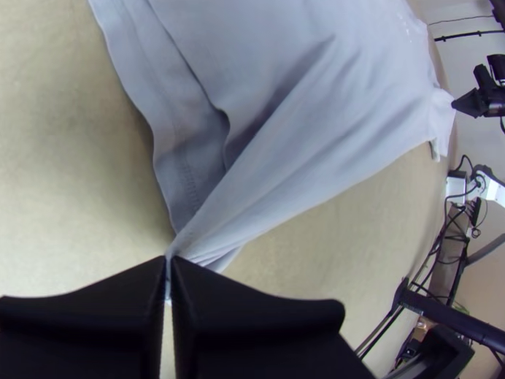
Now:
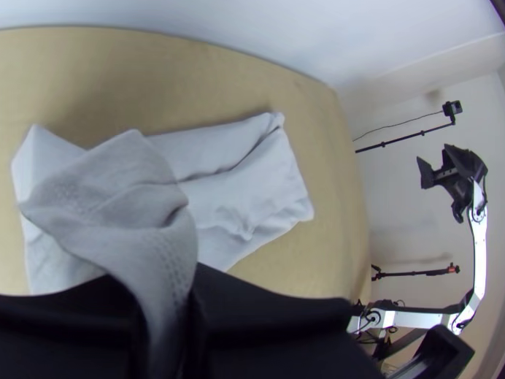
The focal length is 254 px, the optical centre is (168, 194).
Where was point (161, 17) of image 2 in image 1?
out of view
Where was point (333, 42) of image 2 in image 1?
out of view
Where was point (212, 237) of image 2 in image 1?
out of view
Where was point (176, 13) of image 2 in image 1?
out of view
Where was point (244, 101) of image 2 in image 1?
out of view
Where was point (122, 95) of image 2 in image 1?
out of view
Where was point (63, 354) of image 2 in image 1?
on the gripper
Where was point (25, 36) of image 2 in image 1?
out of view
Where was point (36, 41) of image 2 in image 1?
out of view
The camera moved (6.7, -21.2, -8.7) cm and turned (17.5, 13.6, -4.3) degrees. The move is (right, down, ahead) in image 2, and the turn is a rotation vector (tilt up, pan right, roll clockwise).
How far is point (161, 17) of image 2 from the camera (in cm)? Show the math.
Match in image 1: out of view, so can't triangulate
Depth ~ 32.1 cm
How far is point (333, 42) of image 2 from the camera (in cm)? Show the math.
Match in image 1: out of view, so can't triangulate
Depth ~ 43.4 cm
